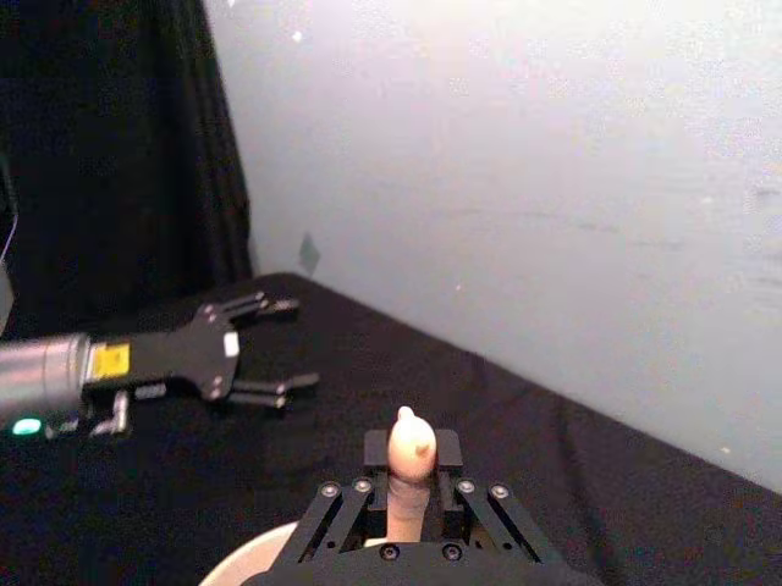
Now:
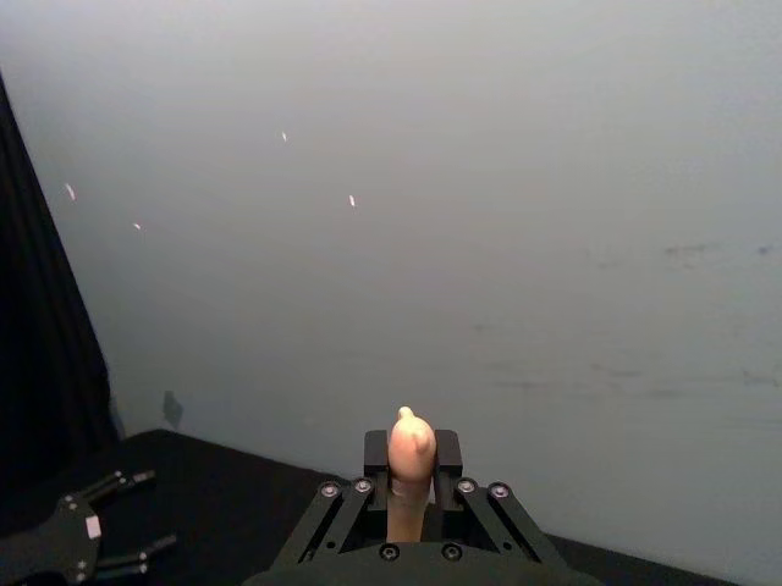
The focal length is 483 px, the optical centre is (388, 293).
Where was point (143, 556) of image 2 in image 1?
[281, 389]
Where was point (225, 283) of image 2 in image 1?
[389, 111]
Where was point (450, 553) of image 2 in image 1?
on the gripper
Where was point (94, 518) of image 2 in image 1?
[233, 335]
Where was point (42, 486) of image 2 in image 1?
[185, 303]
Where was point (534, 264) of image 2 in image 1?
out of view
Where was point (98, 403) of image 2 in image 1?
[238, 237]
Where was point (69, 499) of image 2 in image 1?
[209, 310]
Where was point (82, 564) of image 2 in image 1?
[218, 380]
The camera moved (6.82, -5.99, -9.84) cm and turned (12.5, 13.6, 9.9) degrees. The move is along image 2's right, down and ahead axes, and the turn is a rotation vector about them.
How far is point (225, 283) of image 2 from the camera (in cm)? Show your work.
Match in image 1: (389, 111)
Lens distortion: small
Without the rotation = (389, 111) rotated by (-12.5, -13.6, -9.9) degrees = (253, 232)
Disparity in y = 232 − 283 = -51 px
Pixels from centre = 232 − 293 = -61 px
Depth = (focal length × move down − pixels from centre × move ahead) / disparity = (483 × (-5.99) − (-61) × (-9.84)) / (-51) = (-2893.17 − 600.24) / (-51) = -3493.41 / (-51) = 68.5 cm
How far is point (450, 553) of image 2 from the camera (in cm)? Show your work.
Match in image 1: it moves with the camera, so can't triangulate
Depth by eye ≈ 10.0 cm
